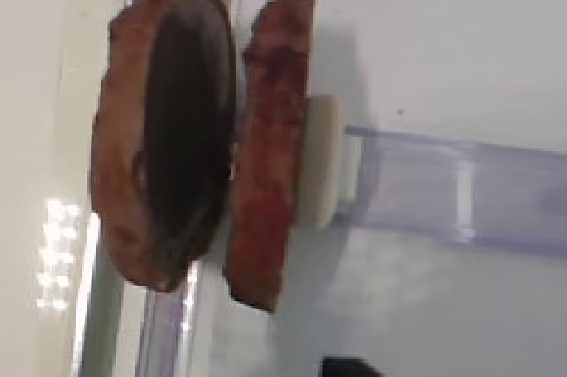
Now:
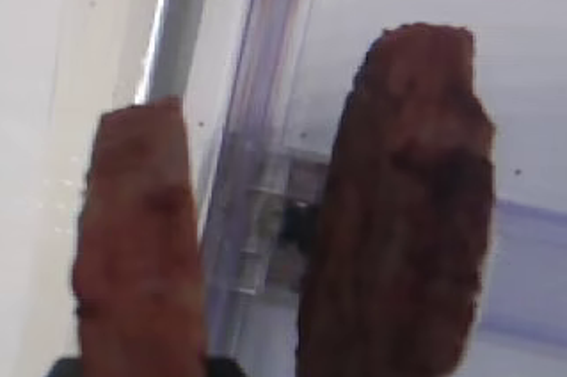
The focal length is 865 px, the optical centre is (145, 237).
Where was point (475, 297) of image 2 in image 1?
[298, 133]
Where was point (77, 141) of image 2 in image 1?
[77, 114]
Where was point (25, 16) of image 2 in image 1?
[37, 28]
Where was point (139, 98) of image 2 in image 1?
hidden
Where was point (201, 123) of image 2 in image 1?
hidden
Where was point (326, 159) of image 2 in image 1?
hidden
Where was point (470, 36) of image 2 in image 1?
out of view
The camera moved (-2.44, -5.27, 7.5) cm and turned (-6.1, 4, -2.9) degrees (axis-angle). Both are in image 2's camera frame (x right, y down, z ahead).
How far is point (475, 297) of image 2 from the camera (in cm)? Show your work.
Same point in image 1: (298, 133)
Lens distortion: small
With the camera's turn undone = (298, 133) rotated by (6.1, -4, 2.9) degrees = (246, 46)
Shift in y = 46 − 297 = -251 px
Pixels from centre = 46 − 237 = -191 px
Depth = (focal length × move down − pixels from centre × move ahead) ÷ shift = (865 × (-5.27) − (-191) × 7.5) ÷ (-251) = (-4558.55 − (-1432.5)) ÷ (-251) = -3126.05 ÷ (-251) = 12.5 cm
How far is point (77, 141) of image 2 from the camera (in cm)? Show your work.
Same point in image 1: (77, 114)
Lens distortion: small
With the camera's turn undone = (77, 114) rotated by (6.1, -4, 2.9) degrees = (23, 12)
Shift in y = 12 − 141 = -129 px
Pixels from centre = 12 − 237 = -225 px
Depth = (focal length × move down − pixels from centre × move ahead) ÷ shift = (865 × (-5.27) − (-225) × 7.5) ÷ (-129) = (-4558.55 − (-1687.5)) ÷ (-129) = -2871.05 ÷ (-129) = 22.3 cm
